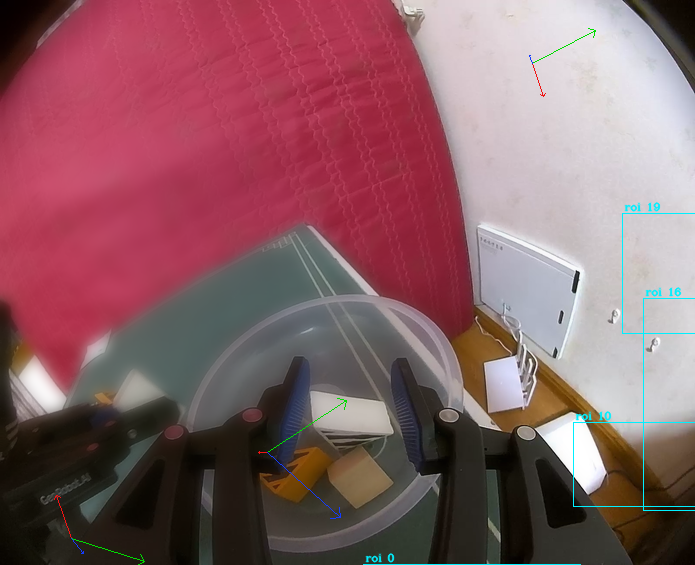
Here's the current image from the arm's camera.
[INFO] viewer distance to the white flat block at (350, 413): 6.7 inches
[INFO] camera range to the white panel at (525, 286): 27.1 inches
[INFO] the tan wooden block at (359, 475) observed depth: 5.5 inches
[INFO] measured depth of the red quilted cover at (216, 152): 20.5 inches
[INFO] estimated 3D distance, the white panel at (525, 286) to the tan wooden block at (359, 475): 30.6 inches
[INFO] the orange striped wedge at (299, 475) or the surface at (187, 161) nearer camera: the orange striped wedge at (299, 475)
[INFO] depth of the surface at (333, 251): 17.7 inches
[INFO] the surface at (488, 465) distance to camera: 2.6 inches
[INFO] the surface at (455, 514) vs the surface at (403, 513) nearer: the surface at (455, 514)
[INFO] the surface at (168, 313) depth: 19.4 inches
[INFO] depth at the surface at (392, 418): 7.1 inches
